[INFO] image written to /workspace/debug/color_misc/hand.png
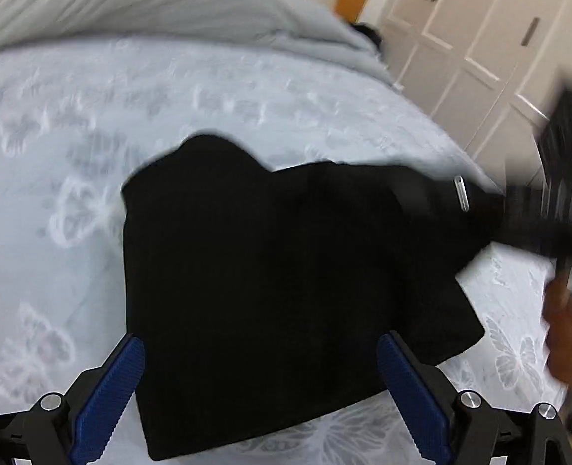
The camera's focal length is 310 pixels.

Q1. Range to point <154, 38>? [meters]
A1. Approx. 0.680 meters.

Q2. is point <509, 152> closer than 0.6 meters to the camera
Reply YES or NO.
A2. NO.

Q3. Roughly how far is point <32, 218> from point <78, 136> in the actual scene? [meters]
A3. Approx. 0.142 meters.

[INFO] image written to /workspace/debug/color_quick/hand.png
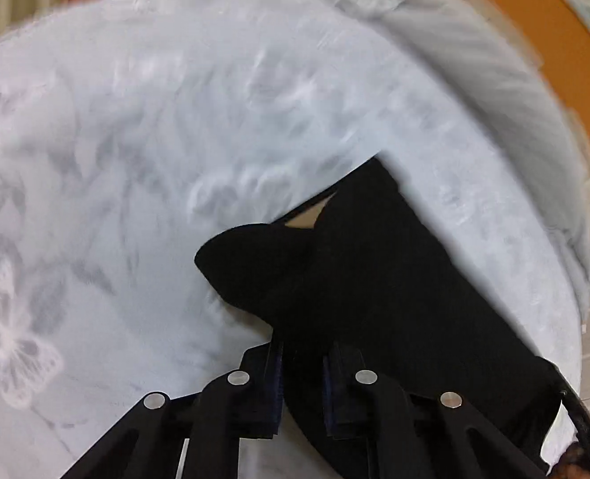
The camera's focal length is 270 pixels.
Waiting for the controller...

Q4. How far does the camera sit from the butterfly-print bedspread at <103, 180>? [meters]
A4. Approx. 0.133 meters.

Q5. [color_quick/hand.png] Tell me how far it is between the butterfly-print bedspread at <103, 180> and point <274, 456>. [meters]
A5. Approx. 0.186 meters.

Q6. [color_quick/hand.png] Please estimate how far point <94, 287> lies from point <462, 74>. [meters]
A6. Approx. 0.839 meters.

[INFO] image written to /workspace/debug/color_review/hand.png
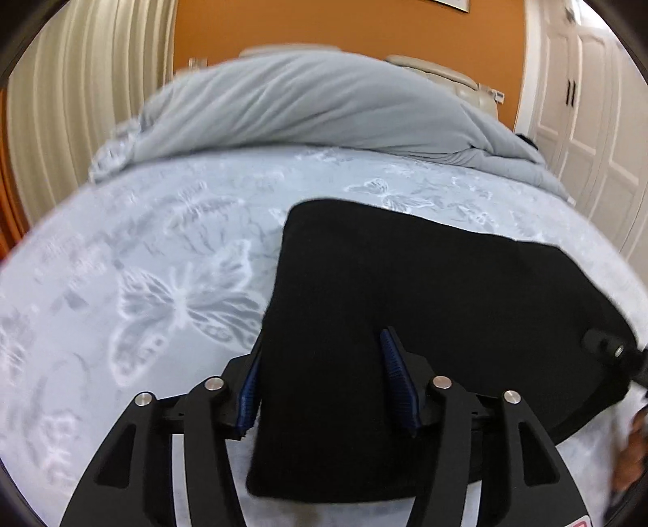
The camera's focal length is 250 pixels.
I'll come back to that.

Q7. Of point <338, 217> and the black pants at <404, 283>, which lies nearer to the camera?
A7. The black pants at <404, 283>.

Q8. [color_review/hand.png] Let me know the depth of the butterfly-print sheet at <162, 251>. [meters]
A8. Approx. 0.222 meters.

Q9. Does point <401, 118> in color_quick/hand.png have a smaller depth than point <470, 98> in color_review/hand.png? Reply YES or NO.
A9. YES.

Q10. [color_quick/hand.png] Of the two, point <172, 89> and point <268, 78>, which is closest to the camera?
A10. Point <172, 89>.

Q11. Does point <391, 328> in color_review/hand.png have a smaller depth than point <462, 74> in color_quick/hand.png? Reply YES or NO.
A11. YES.

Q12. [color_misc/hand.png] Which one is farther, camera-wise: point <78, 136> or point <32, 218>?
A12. Point <78, 136>.

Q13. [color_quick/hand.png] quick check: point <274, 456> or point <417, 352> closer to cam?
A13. Point <274, 456>.

